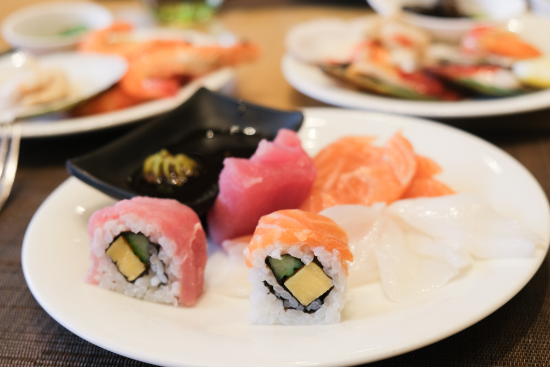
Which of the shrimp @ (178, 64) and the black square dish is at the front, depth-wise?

the black square dish

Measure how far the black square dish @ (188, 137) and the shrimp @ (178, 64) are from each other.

roughly 99 millimetres

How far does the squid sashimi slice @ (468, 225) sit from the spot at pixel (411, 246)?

roughly 23 millimetres

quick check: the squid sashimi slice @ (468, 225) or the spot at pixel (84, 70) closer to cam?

the squid sashimi slice @ (468, 225)

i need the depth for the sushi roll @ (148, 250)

roughly 235 millimetres

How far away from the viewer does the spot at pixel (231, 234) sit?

roughly 264 millimetres

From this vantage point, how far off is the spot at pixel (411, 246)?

roughly 248 millimetres

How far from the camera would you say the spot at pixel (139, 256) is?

roughly 235 millimetres

